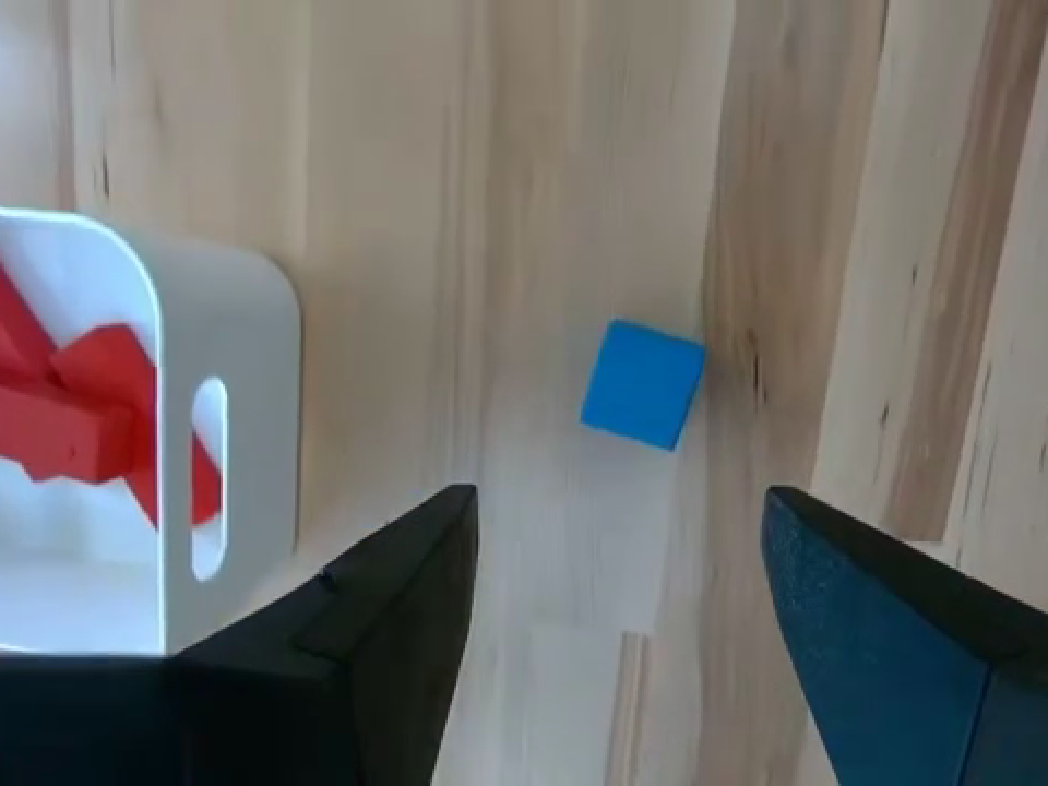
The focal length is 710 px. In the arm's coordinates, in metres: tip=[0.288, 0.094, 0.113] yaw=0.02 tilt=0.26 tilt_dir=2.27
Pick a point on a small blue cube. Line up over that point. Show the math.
Small blue cube: pixel (647, 370)
Where the gripper would land: (660, 414)
Error right in the picture ≈ -0.005 m
Error up in the picture ≈ 0.013 m
Picture right, in the arm's axes = (cos(yaw), sin(yaw)) = (cos(0.02), sin(0.02)) = (1.000, 0.020)
Picture up, in the arm's axes = (-sin(yaw), cos(yaw)) = (-0.020, 1.000)
Move = error right × picture right + error up × picture up = -0.005 × (1.000, 0.020) + 0.013 × (-0.020, 1.000) = (-0.005, 0.013) m
Target = tip + move = (0.288, 0.094) + (-0.005, 0.013) = (0.283, 0.107) m
Length of the move = √((-0.005)² + 0.013²) = 0.014 m
Lined up to begin with (within 0.02 m)? 0.014 < 0.02, so yes
